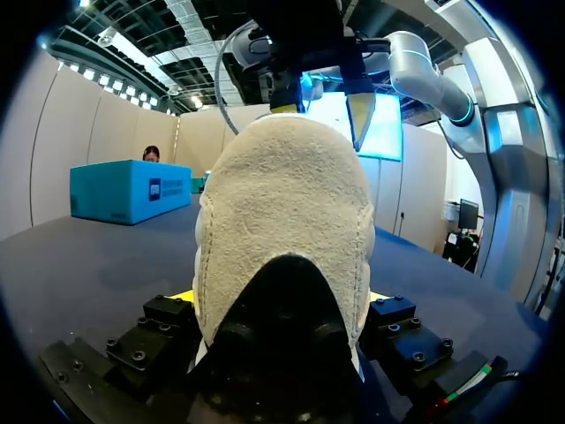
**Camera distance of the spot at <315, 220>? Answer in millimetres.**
69 mm

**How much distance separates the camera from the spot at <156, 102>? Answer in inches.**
157.0 in

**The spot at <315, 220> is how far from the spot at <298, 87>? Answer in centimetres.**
12.9 cm

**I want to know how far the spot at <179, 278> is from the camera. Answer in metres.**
0.166 m

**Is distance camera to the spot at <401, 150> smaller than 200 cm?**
yes

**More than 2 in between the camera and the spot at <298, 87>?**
yes

